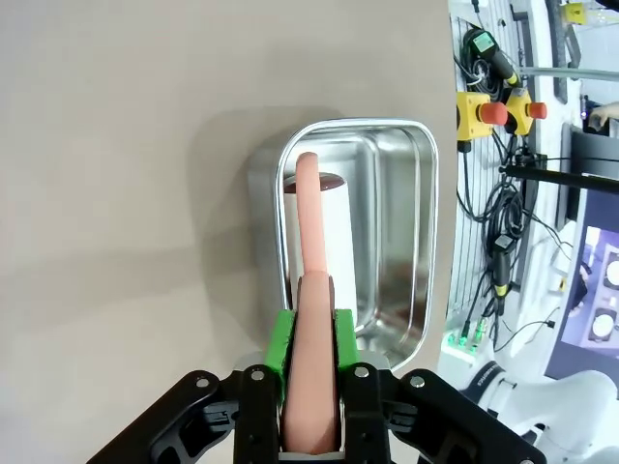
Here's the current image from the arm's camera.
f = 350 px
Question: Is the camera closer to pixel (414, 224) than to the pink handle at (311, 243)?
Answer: No

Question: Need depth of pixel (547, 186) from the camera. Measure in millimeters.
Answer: 789

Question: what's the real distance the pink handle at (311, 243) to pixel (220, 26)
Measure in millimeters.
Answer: 140

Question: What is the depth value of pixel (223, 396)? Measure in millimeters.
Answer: 99

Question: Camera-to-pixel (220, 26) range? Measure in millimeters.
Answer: 179

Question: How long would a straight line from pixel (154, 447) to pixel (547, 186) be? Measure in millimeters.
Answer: 1009

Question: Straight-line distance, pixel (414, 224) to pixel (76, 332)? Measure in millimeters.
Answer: 239

